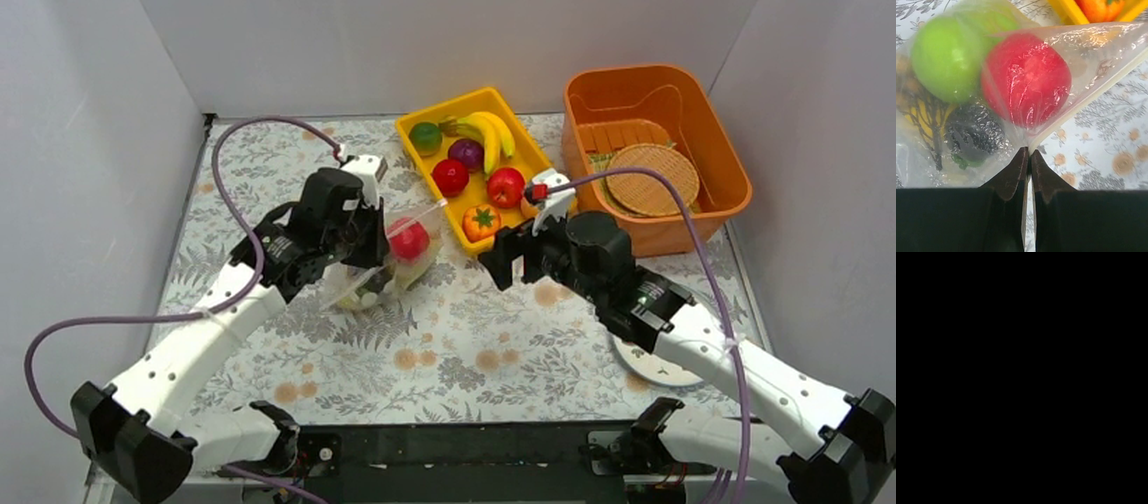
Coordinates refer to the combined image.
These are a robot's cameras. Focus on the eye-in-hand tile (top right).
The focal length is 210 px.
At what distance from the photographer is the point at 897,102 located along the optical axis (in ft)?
0.95

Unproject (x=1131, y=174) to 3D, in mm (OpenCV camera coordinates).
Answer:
(195, 86, 354)

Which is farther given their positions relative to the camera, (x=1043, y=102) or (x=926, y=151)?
(x=926, y=151)

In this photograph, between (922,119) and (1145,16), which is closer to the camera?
(922,119)

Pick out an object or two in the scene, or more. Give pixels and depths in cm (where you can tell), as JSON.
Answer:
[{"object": "light green apple", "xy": [947, 58], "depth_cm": 21.8}, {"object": "clear zip-top bag", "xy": [1088, 58]}]

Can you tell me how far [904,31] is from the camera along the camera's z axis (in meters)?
0.29

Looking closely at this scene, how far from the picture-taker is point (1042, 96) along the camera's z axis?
0.514 ft

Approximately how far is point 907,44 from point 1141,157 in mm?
412

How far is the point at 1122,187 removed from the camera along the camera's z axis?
354 mm

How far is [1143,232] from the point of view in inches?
1.13

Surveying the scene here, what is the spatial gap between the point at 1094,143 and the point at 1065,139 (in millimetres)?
52

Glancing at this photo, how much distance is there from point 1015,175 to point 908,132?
10.21 inches

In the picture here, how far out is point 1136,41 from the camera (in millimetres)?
122

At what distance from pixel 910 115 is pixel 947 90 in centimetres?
9.6

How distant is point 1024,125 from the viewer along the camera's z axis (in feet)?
0.53

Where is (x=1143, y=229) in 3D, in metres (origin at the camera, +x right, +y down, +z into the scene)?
(0.018, 0.015, 0.029)

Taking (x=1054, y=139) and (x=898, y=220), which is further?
(x=1054, y=139)

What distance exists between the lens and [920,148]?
0.30 metres
